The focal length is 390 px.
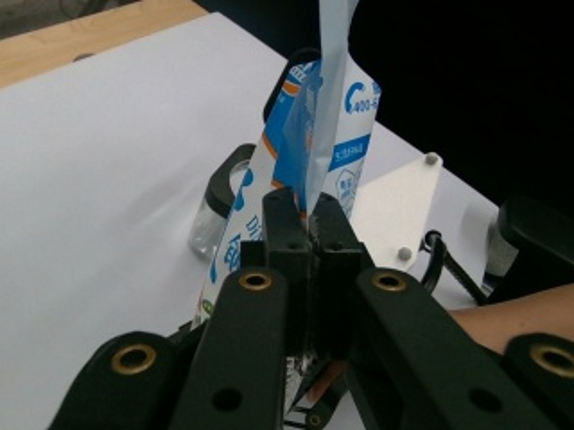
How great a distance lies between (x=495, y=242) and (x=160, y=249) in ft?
1.37

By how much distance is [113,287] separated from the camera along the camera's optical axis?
286mm

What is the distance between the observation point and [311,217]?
0.10 metres

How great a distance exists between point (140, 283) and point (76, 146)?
15.3cm

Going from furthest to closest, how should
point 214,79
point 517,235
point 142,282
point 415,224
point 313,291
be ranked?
point 214,79
point 517,235
point 142,282
point 415,224
point 313,291

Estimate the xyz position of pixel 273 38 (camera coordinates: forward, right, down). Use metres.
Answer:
(0.719, -0.026, -0.327)

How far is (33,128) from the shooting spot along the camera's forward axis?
34.1cm

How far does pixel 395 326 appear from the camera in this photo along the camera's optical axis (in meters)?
0.06

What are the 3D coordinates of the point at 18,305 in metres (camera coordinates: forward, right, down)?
(0.252, -0.184, 0.062)

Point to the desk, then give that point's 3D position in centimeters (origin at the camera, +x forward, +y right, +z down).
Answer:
(40,180), at (31.3, -20.9, -3.0)

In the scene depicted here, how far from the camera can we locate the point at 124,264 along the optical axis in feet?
0.98

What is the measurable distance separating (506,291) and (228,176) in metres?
0.39

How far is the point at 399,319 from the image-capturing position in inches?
2.56

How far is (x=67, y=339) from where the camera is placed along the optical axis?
0.25 metres

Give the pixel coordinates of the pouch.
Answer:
[318,126]

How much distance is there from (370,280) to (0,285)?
281 millimetres

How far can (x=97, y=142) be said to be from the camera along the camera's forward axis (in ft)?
1.18

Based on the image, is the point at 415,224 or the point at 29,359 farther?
the point at 29,359

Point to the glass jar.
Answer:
[225, 210]

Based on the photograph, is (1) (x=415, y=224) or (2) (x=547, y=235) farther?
(2) (x=547, y=235)
